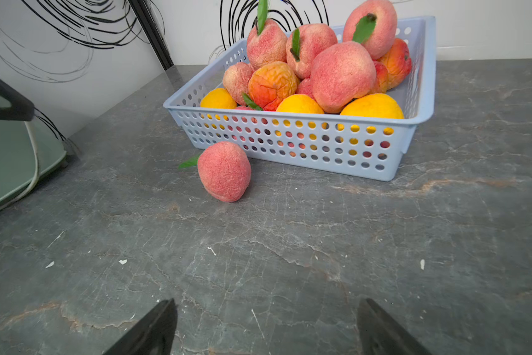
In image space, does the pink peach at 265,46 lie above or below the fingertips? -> Above.
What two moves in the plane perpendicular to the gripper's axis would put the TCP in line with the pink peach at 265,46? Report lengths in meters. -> Left: 0.005 m / up: 0.125 m.
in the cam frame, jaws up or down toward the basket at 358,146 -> Up.
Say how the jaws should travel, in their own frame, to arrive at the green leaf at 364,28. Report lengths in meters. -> Right: 0.118 m / up: 0.136 m / forward: 0.252 m.
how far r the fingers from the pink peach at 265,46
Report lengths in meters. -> 0.349 m.
